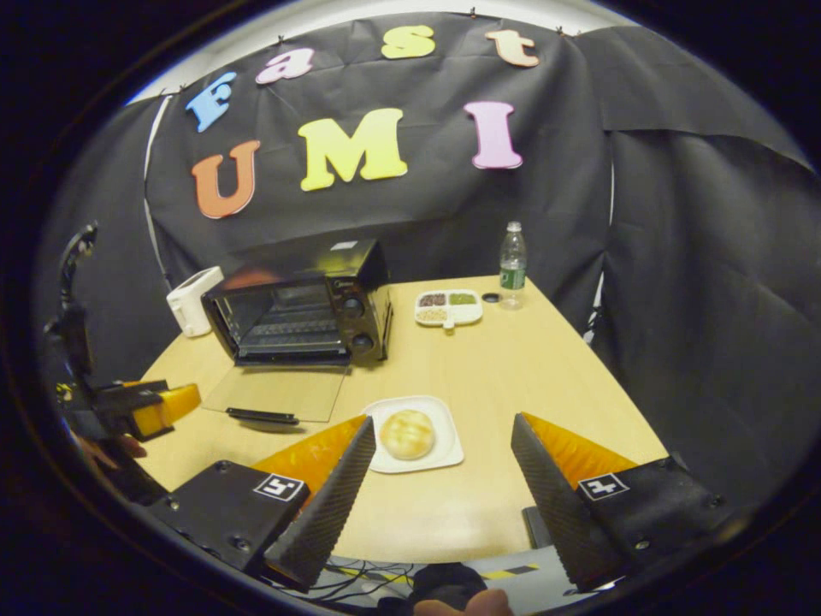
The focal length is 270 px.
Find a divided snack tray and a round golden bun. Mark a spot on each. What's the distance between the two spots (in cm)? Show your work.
Divided snack tray: at (452, 302), depth ≈ 64.4 cm
Round golden bun: at (407, 435), depth ≈ 30.5 cm
Offset across the image ≈ 21.0 cm
Depth offset = 64.4 - 30.5 = 33.9 cm
Distance = √(offset across the image² + depth offset²) = √(21.0² + 33.9²) = 39.9 cm
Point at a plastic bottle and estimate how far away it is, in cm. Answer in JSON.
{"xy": [513, 249], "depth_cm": 56.2}
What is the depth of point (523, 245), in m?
0.567
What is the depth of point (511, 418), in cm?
35.7
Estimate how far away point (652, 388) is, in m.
0.686
